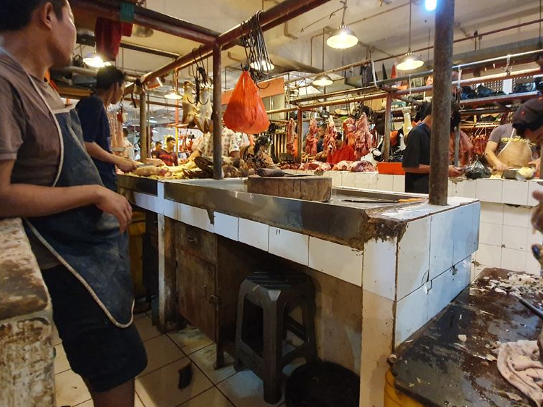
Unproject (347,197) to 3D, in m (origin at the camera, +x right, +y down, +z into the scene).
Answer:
(0.66, -0.07, 2.58)

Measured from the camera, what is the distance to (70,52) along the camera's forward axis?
1.31 metres

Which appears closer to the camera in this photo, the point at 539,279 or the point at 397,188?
the point at 539,279

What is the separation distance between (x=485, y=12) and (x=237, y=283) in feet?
27.0

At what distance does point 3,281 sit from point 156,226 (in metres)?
2.82

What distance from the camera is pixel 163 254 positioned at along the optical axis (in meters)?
3.09

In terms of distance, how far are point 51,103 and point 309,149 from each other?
721 centimetres

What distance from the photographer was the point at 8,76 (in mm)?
1039

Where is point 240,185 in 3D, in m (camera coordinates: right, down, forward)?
(-0.31, -0.21, 3.19)

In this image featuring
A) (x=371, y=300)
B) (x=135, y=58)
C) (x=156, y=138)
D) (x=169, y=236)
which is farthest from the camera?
(x=156, y=138)

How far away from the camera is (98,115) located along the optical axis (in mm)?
2448

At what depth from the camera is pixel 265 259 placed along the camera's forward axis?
2843 millimetres

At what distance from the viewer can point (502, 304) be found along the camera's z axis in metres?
1.55

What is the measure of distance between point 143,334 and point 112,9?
289 cm

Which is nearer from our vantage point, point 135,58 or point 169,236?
point 169,236

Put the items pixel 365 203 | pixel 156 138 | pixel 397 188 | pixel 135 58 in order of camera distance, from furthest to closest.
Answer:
pixel 156 138 > pixel 135 58 > pixel 397 188 > pixel 365 203

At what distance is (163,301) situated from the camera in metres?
3.15

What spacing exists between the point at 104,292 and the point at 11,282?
726 mm

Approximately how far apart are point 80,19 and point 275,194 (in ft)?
8.54

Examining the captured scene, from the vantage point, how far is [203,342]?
118 inches

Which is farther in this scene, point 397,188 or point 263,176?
point 397,188

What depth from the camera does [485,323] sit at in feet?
4.61

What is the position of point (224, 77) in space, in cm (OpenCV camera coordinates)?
(-168, -458, 1054)
